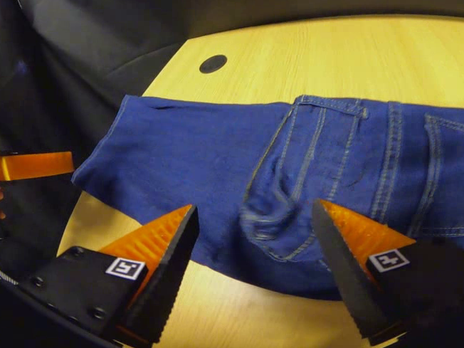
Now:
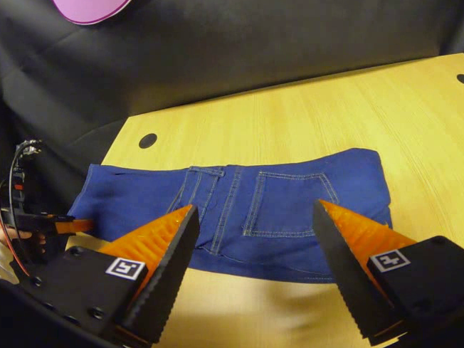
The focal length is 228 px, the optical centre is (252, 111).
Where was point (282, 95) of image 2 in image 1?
[405, 25]
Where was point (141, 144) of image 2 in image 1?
[202, 68]
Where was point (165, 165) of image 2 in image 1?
[240, 96]
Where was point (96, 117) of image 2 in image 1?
[145, 40]
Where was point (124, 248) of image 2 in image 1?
on the gripper
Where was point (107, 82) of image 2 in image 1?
out of view
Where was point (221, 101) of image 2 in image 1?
[322, 24]
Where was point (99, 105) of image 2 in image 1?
[152, 23]
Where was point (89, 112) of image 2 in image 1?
[136, 34]
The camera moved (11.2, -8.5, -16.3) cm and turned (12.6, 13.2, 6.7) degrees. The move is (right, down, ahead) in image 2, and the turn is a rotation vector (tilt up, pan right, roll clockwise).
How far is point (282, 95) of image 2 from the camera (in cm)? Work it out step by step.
In image 1: (405, 25)
Lens distortion: too large to triangulate
Depth by eye ≈ 60.5 cm
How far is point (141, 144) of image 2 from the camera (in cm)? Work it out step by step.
In image 1: (202, 68)
Lens distortion: too large to triangulate
Depth by eye ≈ 59.0 cm
